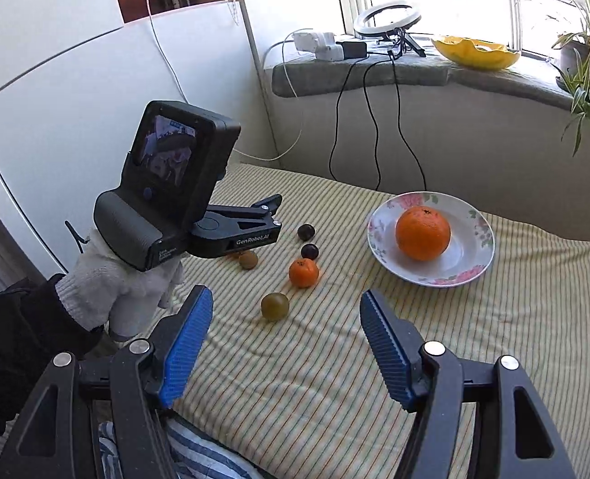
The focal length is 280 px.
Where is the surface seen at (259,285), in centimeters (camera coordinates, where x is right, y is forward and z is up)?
(-4.7, 36.5, -6.1)

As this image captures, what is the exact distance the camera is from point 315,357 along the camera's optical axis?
279mm

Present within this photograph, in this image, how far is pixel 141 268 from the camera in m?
0.161

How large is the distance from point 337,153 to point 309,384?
0.520 meters

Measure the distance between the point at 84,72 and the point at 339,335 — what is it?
54.3cm

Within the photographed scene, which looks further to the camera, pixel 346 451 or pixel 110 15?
pixel 110 15

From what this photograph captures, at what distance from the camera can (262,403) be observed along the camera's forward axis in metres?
0.248

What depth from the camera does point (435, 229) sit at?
0.302 m

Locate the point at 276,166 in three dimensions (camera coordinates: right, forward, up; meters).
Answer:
(-0.052, 0.787, 0.209)

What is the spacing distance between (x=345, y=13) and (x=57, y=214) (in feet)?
4.202

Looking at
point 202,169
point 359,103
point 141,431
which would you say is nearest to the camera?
point 141,431

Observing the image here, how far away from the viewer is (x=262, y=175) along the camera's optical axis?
57.3cm

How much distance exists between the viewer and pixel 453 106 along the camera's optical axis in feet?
1.381

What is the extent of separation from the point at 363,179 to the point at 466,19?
947mm

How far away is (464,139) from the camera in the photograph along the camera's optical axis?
1.478 ft

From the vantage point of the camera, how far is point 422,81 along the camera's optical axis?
0.424 m

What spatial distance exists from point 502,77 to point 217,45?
0.592 m

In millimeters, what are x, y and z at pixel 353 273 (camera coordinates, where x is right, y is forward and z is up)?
(75, 355, -44)

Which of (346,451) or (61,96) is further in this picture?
(61,96)

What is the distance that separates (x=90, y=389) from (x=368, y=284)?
12.66 inches

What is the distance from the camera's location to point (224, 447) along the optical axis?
227 millimetres

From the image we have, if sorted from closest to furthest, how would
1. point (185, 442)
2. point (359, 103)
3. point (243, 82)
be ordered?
1. point (185, 442)
2. point (359, 103)
3. point (243, 82)

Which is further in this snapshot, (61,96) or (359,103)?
(359,103)
